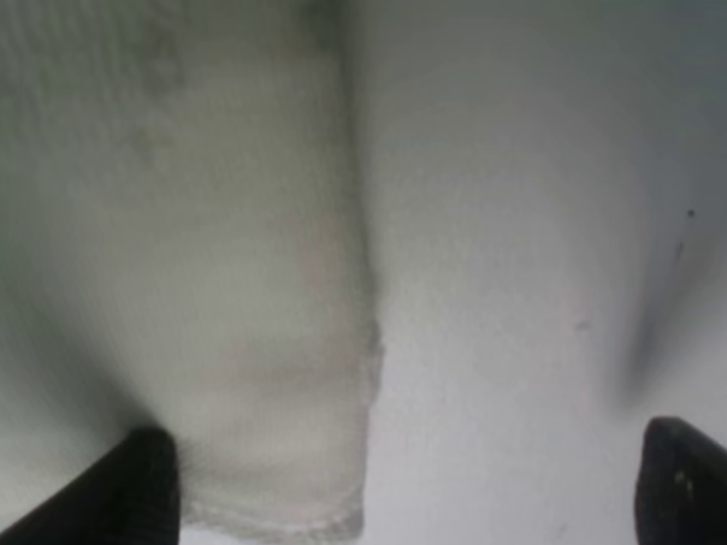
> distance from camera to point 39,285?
4.0 inches
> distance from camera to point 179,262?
4.0 inches
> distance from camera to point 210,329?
4.2 inches
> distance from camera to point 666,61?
3.5 inches
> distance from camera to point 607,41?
3.4 inches
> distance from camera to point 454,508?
5.2 inches
